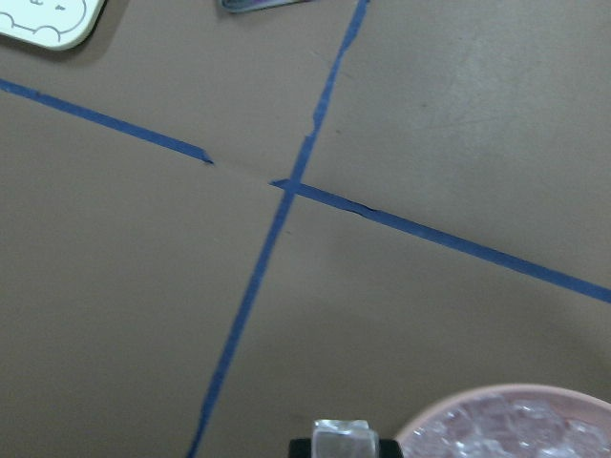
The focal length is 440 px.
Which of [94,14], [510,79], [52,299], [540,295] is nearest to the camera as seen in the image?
[540,295]

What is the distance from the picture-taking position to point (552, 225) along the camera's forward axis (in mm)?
343

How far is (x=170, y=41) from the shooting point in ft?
1.347

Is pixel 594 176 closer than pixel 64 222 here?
Yes

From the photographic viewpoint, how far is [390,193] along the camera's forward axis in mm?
363

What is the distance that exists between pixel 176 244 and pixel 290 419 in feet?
0.565

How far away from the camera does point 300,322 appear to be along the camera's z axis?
357 millimetres

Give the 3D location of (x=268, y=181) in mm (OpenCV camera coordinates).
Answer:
(-33, -39, 378)

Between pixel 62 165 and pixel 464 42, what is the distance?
37.3cm

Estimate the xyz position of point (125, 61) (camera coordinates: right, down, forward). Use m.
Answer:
(-0.170, -0.156, 0.414)

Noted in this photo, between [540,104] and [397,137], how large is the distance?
0.383ft

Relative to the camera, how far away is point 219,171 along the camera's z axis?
385 mm

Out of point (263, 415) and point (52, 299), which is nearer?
point (263, 415)

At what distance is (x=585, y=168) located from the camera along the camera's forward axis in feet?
1.133

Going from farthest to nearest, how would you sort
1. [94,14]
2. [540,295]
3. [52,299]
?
[94,14]
[52,299]
[540,295]

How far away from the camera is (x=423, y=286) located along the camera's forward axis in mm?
349

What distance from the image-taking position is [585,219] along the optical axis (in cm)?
34.0

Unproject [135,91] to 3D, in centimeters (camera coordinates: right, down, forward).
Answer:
(-15.9, -12.6, 40.8)

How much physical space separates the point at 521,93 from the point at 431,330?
0.677 ft

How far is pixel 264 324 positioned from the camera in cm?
36.1

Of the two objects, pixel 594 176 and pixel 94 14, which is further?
pixel 94 14

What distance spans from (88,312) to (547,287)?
37.7cm

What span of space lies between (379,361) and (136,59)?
346mm
